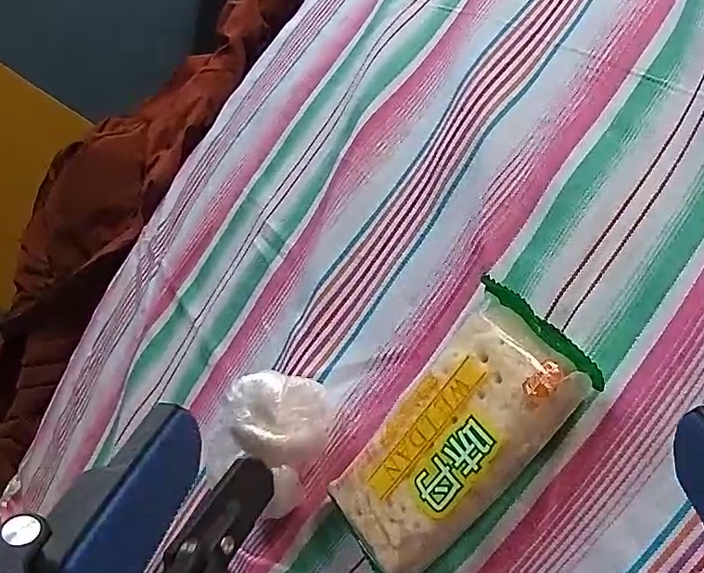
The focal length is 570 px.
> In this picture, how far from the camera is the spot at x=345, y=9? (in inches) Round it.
Roughly 14 in.
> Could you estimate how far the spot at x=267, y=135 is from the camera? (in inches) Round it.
Maybe 14 in.
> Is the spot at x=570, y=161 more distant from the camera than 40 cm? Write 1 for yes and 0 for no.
0
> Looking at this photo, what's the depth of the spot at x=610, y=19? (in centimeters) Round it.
Roughly 21 cm.
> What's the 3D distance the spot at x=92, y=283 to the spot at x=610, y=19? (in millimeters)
About 467 mm.
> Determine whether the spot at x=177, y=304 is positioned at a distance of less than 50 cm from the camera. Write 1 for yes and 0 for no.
1
